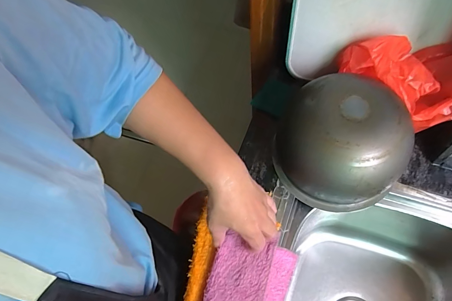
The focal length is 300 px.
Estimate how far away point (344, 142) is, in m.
0.427
